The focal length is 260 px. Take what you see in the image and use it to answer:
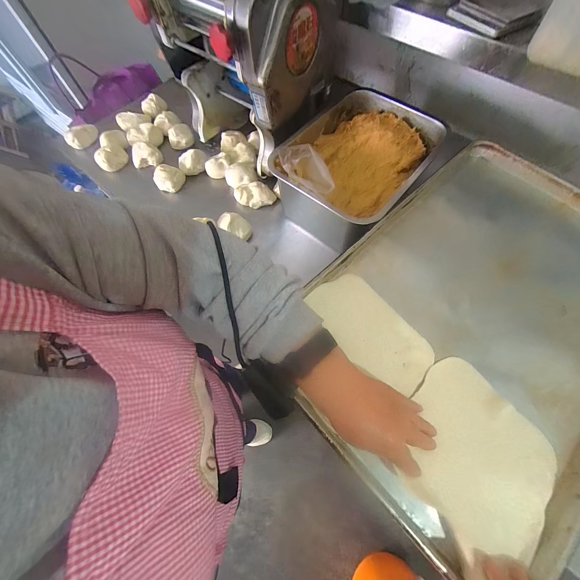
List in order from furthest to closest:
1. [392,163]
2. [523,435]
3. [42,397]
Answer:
[392,163] > [523,435] > [42,397]

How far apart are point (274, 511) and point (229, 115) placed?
142.5 cm

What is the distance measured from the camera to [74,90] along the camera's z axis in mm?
1024

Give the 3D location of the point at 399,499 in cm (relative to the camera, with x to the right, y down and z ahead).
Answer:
(13.0, 24.8, 30.7)

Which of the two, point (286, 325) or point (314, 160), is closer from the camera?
point (286, 325)

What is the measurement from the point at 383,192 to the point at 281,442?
1.107 m

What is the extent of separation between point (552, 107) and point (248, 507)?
1.609m

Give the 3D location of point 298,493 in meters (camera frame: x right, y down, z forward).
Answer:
(0.035, 0.835, 1.063)

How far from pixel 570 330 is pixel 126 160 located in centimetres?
100.4

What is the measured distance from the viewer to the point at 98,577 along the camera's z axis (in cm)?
13.8

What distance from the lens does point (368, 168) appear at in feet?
1.943

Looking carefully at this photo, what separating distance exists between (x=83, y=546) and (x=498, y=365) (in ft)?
1.554

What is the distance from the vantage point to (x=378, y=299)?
1.330 ft

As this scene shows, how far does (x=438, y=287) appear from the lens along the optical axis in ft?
1.378

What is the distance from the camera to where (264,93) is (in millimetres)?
460

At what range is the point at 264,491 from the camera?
1.066 meters

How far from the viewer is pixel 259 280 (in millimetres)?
259

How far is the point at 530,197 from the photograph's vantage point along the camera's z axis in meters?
0.478

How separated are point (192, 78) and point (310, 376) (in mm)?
721

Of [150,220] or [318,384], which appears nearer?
[150,220]

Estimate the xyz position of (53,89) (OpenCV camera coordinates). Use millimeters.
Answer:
(-1214, -1034, 1333)

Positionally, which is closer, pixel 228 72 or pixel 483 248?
pixel 483 248

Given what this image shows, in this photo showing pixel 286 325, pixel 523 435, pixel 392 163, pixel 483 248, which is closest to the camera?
pixel 286 325
